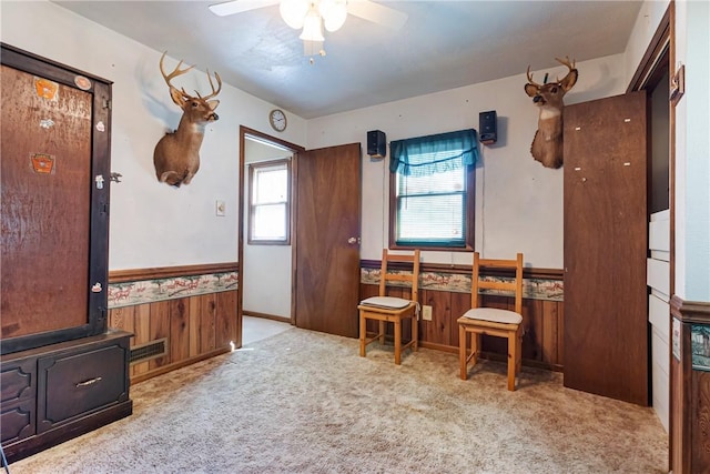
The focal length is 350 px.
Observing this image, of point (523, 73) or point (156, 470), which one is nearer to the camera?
point (156, 470)

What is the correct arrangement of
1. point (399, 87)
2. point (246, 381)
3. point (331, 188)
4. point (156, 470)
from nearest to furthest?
point (156, 470), point (246, 381), point (399, 87), point (331, 188)

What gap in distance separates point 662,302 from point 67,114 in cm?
342

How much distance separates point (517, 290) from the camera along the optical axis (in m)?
2.86

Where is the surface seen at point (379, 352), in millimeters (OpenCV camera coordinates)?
(236, 1089, 3299)

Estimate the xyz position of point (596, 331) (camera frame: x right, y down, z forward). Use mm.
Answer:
(1660, 649, 2404)

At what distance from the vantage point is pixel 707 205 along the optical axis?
1351 millimetres

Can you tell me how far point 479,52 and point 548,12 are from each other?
21.8 inches

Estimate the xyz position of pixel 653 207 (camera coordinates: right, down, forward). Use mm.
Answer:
(1950, -195, 2279)

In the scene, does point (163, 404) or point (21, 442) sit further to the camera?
point (163, 404)

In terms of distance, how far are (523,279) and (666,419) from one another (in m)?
1.26

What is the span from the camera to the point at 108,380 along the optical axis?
78.1 inches

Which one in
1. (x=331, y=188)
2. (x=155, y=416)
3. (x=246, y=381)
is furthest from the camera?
(x=331, y=188)

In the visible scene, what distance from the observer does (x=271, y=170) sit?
4812mm

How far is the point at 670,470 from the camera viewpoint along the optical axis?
5.16ft

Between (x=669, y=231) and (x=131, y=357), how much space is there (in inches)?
133

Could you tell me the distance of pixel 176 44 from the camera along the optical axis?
2637 mm

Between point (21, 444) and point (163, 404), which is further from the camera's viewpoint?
point (163, 404)

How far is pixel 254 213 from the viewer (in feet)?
16.3

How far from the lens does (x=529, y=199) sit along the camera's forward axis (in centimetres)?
302

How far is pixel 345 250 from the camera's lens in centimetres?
388

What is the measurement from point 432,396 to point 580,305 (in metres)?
1.23

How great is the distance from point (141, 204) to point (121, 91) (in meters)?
0.82
